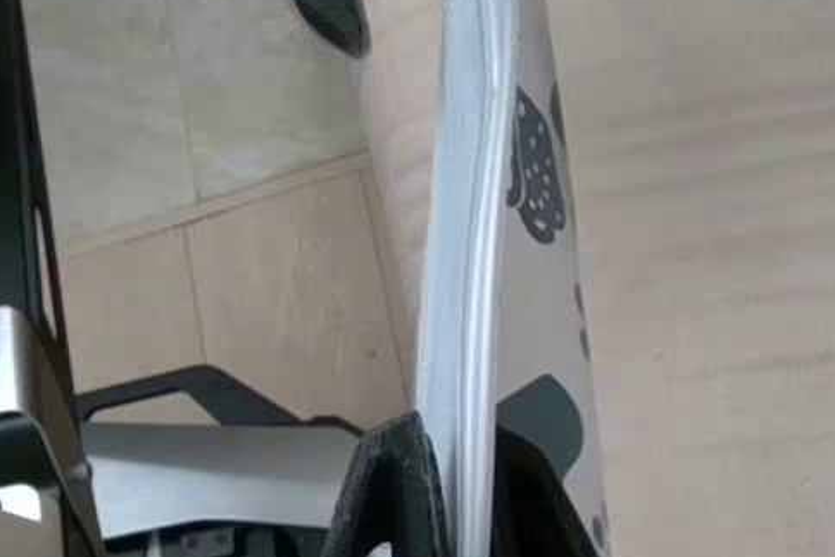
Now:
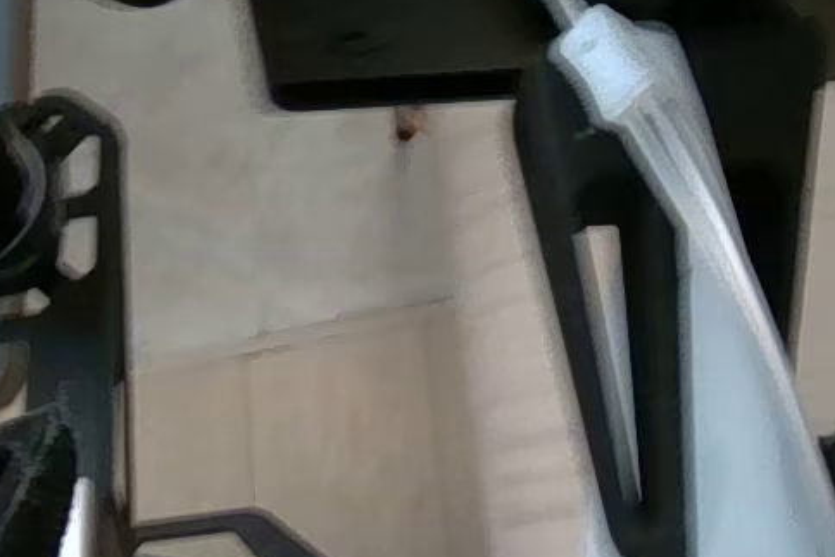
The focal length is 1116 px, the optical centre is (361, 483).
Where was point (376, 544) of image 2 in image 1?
[332, 391]
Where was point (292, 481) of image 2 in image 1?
[242, 343]
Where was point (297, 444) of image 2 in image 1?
[244, 307]
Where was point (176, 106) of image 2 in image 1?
out of view
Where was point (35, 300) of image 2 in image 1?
out of view
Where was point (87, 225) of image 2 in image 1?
out of view
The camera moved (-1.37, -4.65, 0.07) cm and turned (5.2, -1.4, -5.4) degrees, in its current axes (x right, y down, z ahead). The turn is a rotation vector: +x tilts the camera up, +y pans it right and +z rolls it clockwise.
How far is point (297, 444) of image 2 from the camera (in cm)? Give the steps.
Same point in image 1: (244, 307)
Lens distortion: small
Corrected for the turn = (244, 307) rotated by (-5.2, 1.4, 5.4) degrees = (285, 401)
Parallax in y = 401 − 444 = -43 px
Pixels from centre = 401 − 483 = -82 px
Depth = (focal length × move down − pixels from centre × move ahead) ÷ parallax = (1116 × (-4.65) − (-82) × 0.07) ÷ (-43) = (-5189.4 − (-5.74)) ÷ (-43) = -5183.66 ÷ (-43) = 120.6 cm
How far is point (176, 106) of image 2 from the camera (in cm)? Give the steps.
Same point in image 1: out of view, so can't triangulate
Estimated depth ≈ 142.8 cm
